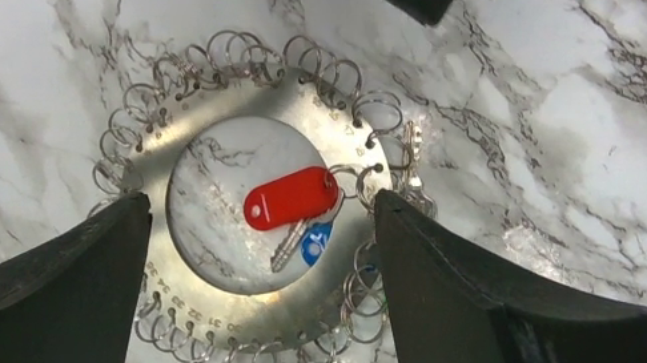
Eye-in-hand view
The longest side of the red-headed key is approximately 48 mm.
The width across the red-headed key works out to 22 mm.
Relative to the camera, the blue tag sits at a depth of 247 mm.
The 3D distance between the red-headed key located at (301, 194) and the blue tag located at (317, 237) comes to 22 mm.
